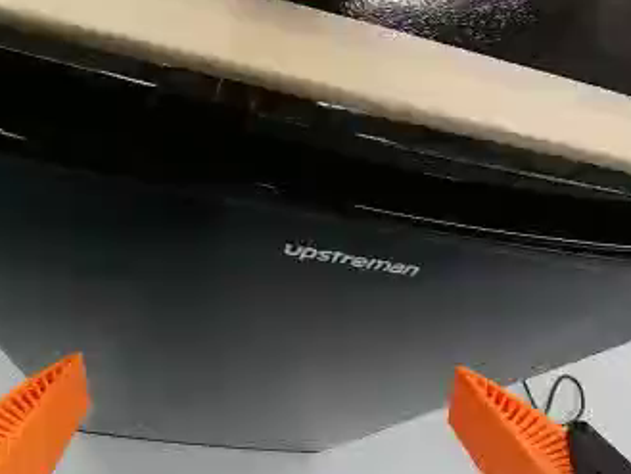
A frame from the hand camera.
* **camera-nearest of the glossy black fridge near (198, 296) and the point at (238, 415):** the glossy black fridge near (198, 296)
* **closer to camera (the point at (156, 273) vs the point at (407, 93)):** the point at (407, 93)
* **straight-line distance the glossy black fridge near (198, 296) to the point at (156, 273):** 0.034 m
